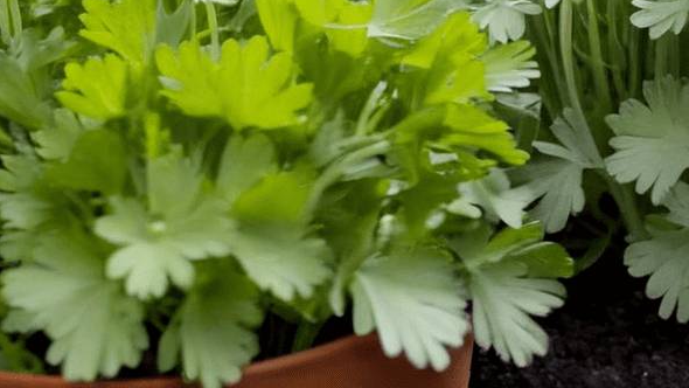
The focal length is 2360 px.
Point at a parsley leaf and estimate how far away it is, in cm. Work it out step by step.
Position in the image: (656, 137)
Edges: (638, 191), (677, 80)
Size in pixels = √((677 - 638)² + (191 - 80)²) = 118 px
True size ≈ 4.6 cm
Distance from the camera = focal length · true size / size in pixels = 2360 · 4.6 / 118 = 92.0 cm
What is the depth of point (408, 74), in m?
0.850
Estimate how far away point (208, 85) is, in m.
0.804
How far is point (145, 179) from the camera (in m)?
0.808
